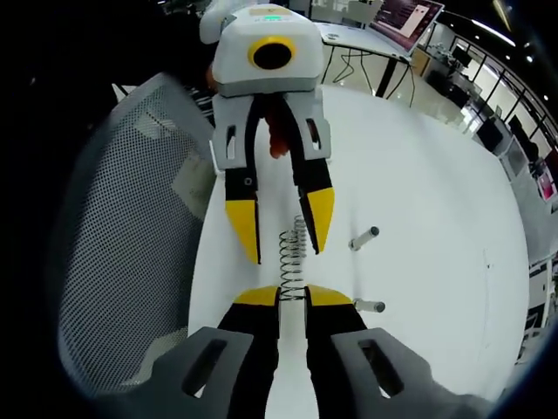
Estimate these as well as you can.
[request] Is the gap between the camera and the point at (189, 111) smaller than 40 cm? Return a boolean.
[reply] True
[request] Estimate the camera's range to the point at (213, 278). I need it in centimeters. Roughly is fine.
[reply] 20 cm
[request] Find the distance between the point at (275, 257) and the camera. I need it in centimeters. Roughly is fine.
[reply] 22 cm
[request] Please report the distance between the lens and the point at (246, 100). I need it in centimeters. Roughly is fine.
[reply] 12 cm
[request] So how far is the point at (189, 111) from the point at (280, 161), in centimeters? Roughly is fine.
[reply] 16 cm
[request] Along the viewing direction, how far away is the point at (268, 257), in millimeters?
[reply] 220 mm
